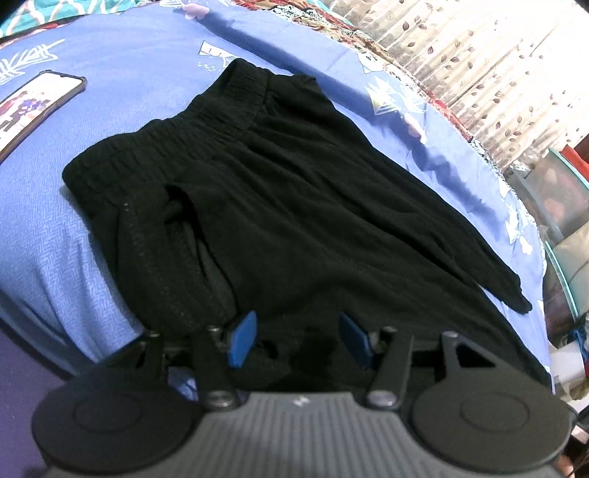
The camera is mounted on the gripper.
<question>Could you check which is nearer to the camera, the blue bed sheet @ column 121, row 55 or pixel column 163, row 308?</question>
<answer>pixel column 163, row 308</answer>
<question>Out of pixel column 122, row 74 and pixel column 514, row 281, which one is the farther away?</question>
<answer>pixel column 514, row 281</answer>
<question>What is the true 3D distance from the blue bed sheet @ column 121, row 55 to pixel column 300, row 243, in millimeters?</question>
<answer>~345 millimeters</answer>
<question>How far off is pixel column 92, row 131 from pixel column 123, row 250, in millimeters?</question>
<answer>~132 millimeters</answer>
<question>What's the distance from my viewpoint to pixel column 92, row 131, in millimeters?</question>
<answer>~157 millimeters</answer>
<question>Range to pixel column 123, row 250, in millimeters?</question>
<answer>~117 millimeters</answer>
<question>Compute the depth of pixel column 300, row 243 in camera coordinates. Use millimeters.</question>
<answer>~198 millimeters</answer>
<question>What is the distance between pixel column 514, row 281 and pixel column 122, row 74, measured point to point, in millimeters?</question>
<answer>~842 millimeters</answer>
